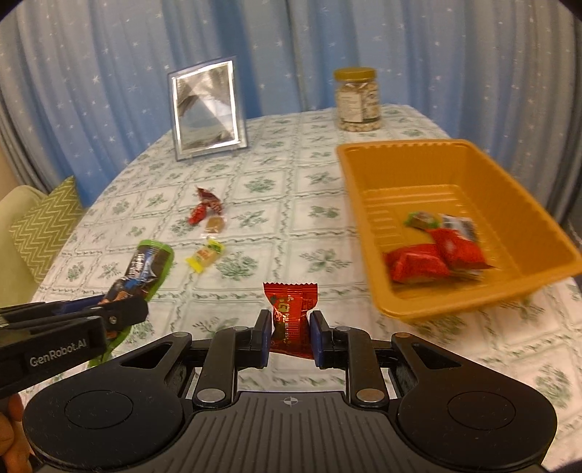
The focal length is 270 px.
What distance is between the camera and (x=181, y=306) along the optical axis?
269 millimetres

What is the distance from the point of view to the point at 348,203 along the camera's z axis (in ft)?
1.152

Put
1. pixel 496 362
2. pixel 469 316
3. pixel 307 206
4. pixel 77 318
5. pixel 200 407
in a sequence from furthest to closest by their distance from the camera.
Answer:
pixel 307 206 → pixel 469 316 → pixel 496 362 → pixel 77 318 → pixel 200 407

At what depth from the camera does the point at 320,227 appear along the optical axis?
324 mm

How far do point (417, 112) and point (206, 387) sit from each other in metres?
0.777

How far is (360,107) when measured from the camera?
0.496 m

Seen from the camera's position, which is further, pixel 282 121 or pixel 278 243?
pixel 282 121

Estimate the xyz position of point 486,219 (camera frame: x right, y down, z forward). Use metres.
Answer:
(0.252, -0.041, 0.282)

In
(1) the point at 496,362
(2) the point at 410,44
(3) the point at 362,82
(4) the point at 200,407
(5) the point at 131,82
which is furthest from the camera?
(5) the point at 131,82

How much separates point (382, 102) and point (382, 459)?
34.01 inches

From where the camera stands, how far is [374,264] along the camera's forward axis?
18.7cm

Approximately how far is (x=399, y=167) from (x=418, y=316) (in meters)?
0.258

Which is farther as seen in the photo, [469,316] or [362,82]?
[362,82]

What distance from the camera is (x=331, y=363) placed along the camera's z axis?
9.3 centimetres

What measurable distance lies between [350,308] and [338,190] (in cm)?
19.8

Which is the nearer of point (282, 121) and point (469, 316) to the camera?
point (469, 316)

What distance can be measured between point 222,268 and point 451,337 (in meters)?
0.244

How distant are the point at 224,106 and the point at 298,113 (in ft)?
0.954

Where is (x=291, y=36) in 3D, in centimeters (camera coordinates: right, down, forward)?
(0.6, -60.8, 59.7)

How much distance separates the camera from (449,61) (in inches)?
24.05

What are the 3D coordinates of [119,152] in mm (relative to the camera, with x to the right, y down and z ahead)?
(-666, -389, 870)

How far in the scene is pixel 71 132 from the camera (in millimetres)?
807

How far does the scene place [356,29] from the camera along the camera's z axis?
1.888ft
